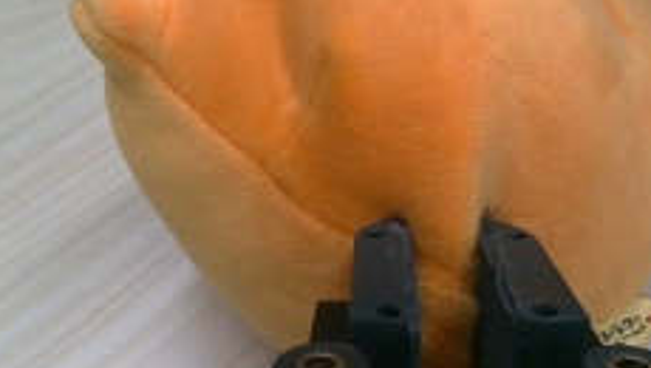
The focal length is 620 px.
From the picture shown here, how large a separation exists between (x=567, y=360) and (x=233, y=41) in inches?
2.78

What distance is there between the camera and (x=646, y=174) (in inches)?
4.23

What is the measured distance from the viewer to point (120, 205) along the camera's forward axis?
0.692ft

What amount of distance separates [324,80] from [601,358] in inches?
2.18

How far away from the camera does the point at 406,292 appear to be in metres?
0.08

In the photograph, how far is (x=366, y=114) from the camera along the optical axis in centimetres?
9.3

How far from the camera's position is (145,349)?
173 mm

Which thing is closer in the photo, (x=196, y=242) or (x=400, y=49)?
(x=400, y=49)

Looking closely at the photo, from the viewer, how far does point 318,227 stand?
101 millimetres

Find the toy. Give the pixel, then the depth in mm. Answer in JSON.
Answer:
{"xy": [397, 114], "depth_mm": 92}

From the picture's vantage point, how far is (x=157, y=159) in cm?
11.2

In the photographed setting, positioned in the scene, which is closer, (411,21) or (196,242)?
(411,21)

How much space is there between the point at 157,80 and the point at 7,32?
212 mm

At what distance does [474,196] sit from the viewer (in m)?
0.09

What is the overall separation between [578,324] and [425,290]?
29 millimetres

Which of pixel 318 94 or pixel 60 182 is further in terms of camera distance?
pixel 60 182

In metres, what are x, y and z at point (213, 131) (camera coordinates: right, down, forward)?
(-0.018, -0.008, 0.105)

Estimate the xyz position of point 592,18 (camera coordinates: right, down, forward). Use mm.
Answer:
(44, -27, 98)
